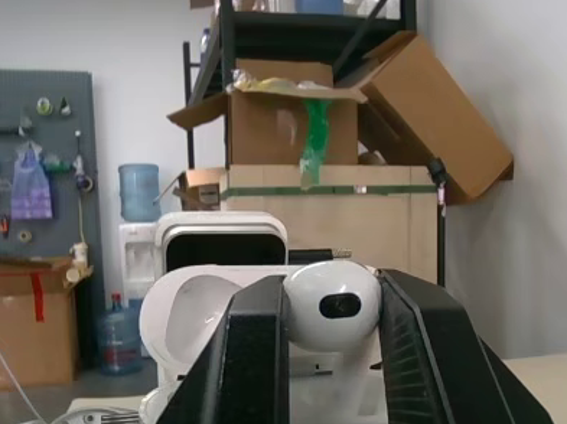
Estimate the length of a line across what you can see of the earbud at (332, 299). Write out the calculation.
Actual size ≈ 1.5 cm
Endpoints: (332, 261), (332, 351)
Size in the image = 351 − 261 = 90 px
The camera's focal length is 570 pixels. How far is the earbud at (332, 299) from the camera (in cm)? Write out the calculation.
Distance = focal length × actual size / size in the image = 570 × 1.5 / 90 = 9.5 cm
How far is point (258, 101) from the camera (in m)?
1.02
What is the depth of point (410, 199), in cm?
104.1
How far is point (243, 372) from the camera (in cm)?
6.6
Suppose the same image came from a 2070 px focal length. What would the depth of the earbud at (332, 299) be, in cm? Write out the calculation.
Distance = focal length × actual size / size in the image = 2070 × 1.5 / 90 = 34.5 cm
